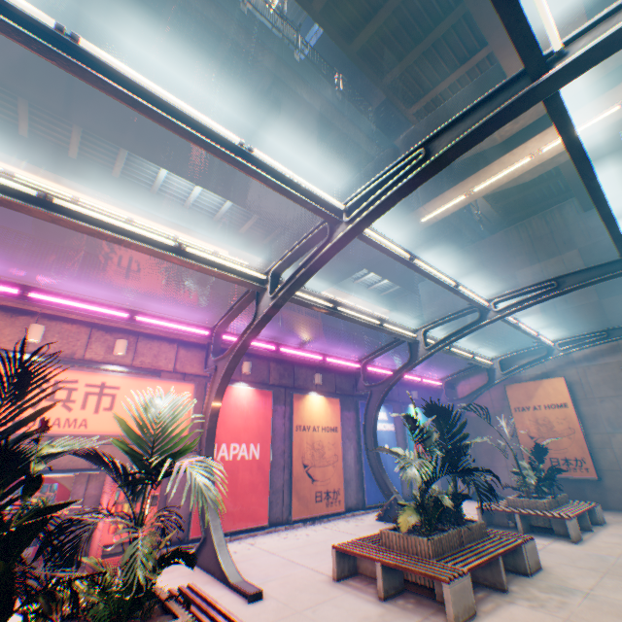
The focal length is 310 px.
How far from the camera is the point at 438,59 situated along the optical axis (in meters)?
11.4

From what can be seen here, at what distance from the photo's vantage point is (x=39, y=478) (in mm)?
3041

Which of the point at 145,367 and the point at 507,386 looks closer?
the point at 145,367

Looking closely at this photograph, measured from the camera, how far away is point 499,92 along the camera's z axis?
4.36 metres

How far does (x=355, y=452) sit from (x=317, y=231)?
35.5 feet

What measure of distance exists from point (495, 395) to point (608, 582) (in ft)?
40.7

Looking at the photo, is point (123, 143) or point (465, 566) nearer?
point (465, 566)

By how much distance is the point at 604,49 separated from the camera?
3.53m

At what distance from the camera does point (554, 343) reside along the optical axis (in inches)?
588

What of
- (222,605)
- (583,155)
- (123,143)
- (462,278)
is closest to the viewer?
(222,605)

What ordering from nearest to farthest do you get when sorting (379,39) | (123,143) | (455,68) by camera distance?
(379,39)
(455,68)
(123,143)

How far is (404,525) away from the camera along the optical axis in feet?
20.6

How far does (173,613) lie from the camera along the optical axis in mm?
3424

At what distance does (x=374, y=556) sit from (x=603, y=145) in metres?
17.3

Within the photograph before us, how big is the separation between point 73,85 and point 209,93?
14.9 ft

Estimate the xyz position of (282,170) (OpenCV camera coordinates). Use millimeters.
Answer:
(-494, -2422, 5363)

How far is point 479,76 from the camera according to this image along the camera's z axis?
11.9m

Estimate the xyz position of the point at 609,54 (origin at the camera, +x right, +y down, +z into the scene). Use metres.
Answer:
(3.44, -2.95, 3.58)

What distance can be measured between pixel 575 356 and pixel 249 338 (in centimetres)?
1642

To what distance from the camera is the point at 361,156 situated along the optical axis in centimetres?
1502

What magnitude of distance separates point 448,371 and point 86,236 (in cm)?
3258

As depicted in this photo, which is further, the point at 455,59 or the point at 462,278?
the point at 462,278

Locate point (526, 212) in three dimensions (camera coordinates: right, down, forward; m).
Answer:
(12.88, -5.90, 18.61)
